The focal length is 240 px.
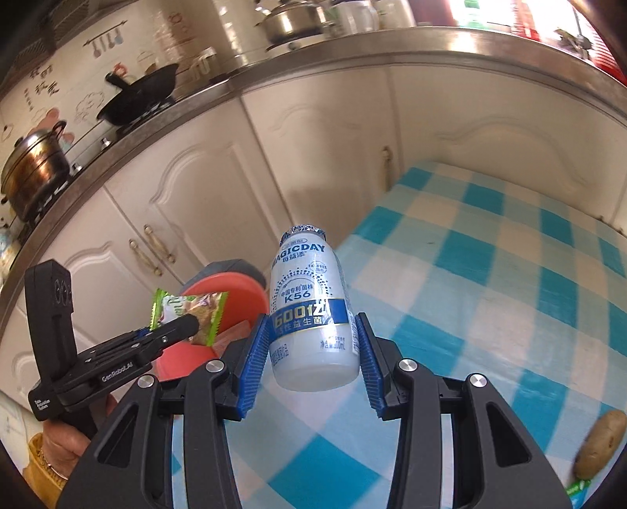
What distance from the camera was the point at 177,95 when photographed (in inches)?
26.74

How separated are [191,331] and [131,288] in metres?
0.48

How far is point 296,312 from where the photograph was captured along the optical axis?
101 mm

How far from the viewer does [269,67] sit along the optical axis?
36.7 cm

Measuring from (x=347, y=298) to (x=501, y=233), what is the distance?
21.0 centimetres

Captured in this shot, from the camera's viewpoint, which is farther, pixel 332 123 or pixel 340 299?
pixel 332 123

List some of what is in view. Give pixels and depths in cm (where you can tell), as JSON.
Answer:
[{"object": "potato", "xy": [599, 444]}, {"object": "pan", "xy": [137, 94]}, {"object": "bucket", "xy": [235, 289], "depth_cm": 39.3}, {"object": "wrapper", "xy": [192, 311], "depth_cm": 19.4}, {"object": "checked tablecloth", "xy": [490, 274], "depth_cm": 17.8}]

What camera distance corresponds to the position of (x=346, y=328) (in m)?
0.10

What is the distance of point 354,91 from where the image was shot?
33.5 centimetres

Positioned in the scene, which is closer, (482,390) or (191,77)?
(482,390)

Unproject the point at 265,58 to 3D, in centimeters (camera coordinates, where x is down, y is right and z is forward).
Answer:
(-82.3, -20.5, 71.5)

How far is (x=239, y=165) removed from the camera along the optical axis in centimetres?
60.9

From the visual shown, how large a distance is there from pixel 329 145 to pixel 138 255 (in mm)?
522

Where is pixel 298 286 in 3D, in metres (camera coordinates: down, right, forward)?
(0.012, -0.007, 0.110)

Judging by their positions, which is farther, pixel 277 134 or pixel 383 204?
pixel 277 134

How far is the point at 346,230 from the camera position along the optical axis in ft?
2.16

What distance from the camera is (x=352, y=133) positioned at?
1.346 feet

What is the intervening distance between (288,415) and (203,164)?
0.58 metres
